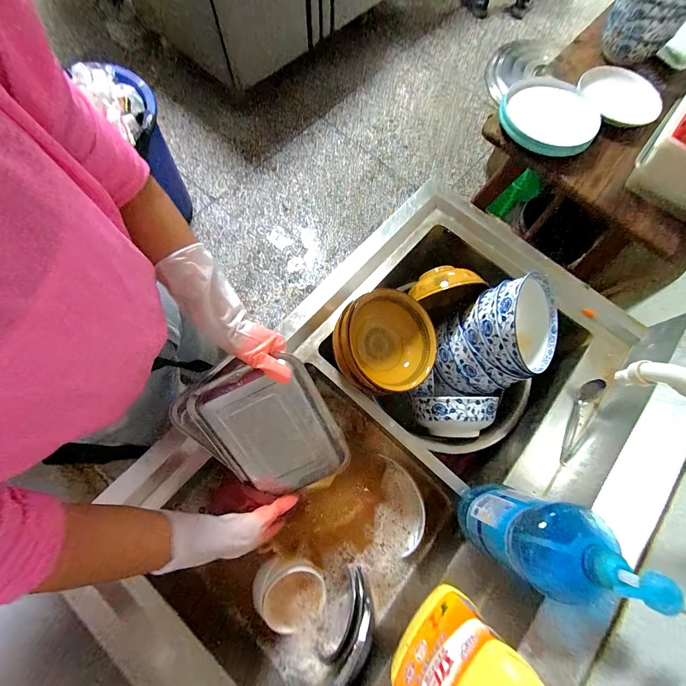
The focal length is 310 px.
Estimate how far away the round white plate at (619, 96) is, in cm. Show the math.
Opposite edges: (577, 90), (658, 91)
True span ≈ 23.1 cm
Span in pixels = √((658 - 577)² + (91 - 90)²) = 81 px
Distance from the camera = focal length · true span / span in pixels = 310 · 23.1 / 81 = 88.4 cm
